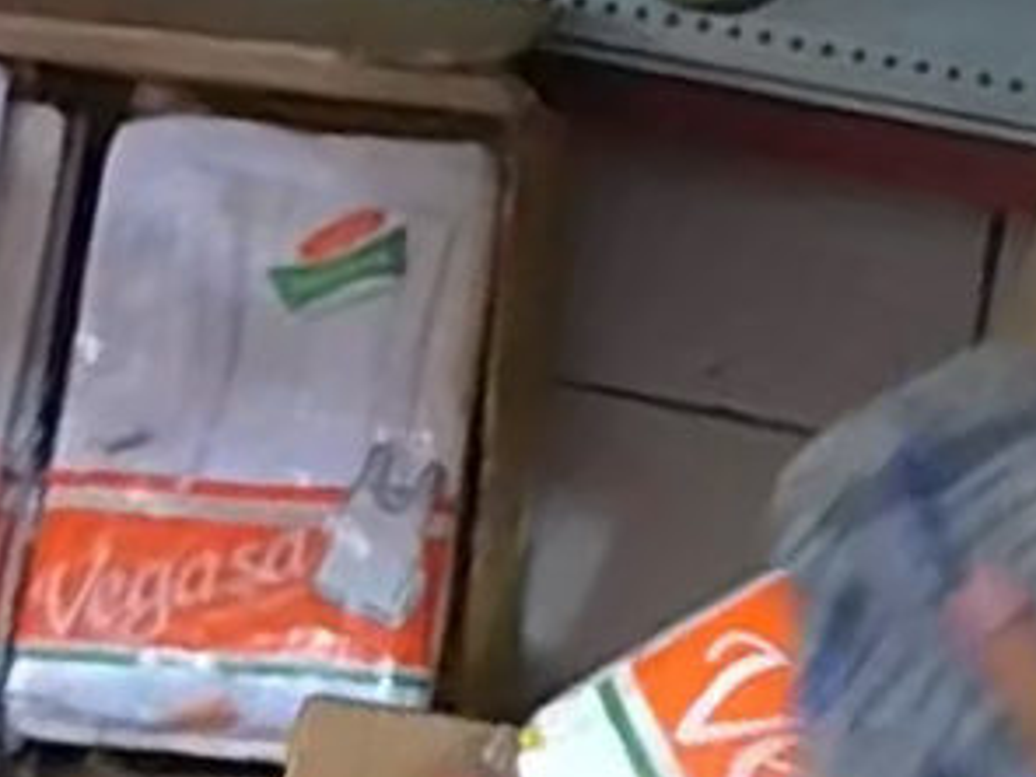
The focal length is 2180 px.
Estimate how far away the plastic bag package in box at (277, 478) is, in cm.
80.9
